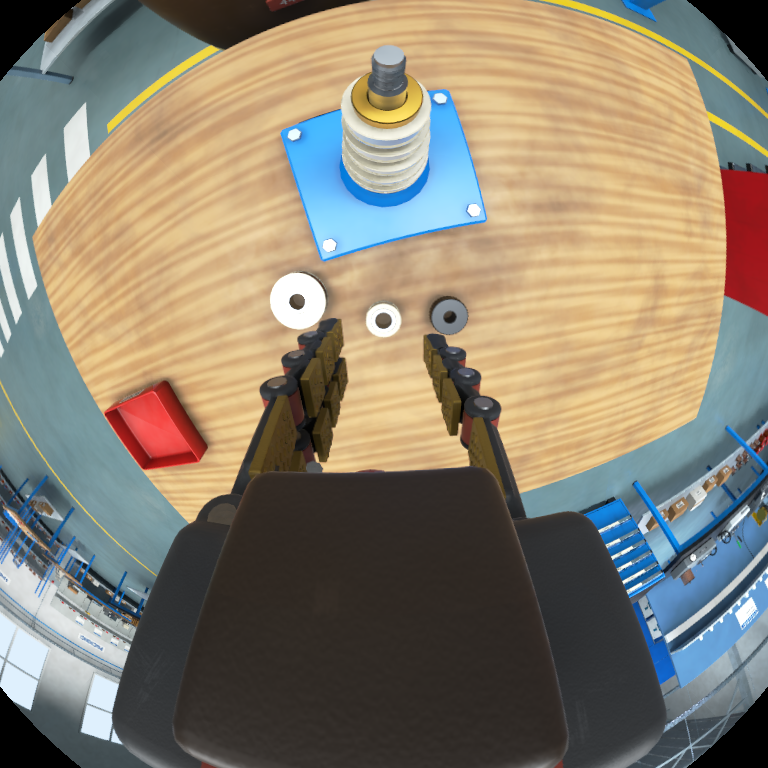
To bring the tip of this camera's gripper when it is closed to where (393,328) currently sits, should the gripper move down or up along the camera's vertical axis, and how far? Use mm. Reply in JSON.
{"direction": "up", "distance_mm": 45}

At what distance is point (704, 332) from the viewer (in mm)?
301

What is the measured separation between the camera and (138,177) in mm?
206

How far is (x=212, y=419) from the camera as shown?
1.233 feet

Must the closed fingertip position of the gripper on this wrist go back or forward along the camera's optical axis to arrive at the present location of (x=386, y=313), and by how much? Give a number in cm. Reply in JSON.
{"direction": "forward", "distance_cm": 13.9}

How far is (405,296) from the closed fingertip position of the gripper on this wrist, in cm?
15.4

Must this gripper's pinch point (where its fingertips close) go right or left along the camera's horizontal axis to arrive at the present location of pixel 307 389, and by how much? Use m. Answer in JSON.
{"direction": "left", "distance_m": 0.029}

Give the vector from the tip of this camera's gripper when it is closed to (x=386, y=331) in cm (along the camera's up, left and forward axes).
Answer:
(4.2, -0.3, 13.2)

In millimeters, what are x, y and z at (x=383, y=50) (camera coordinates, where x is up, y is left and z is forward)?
(110, 0, 52)

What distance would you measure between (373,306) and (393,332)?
0.03 metres

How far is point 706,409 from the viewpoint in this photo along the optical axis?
1.47 metres

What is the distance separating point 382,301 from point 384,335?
36 mm

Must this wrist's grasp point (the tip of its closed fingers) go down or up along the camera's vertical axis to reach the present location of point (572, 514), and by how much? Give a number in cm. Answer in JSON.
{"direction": "down", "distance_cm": 3.8}

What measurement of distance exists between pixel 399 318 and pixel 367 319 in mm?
33

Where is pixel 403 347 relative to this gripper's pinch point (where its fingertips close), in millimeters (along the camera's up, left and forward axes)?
(29, -22, 158)

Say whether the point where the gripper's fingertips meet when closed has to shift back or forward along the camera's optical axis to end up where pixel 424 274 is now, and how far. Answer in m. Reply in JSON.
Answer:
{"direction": "forward", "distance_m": 0.118}

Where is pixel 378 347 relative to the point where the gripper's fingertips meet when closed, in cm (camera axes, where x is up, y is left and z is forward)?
(2.8, 0.6, 15.8)

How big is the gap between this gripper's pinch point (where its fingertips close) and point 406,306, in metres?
0.15

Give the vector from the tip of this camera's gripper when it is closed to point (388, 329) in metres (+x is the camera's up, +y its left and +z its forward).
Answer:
(0.044, -0.005, 0.131)

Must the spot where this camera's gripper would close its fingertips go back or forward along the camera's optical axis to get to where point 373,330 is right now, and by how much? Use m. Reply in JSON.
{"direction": "forward", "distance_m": 0.132}
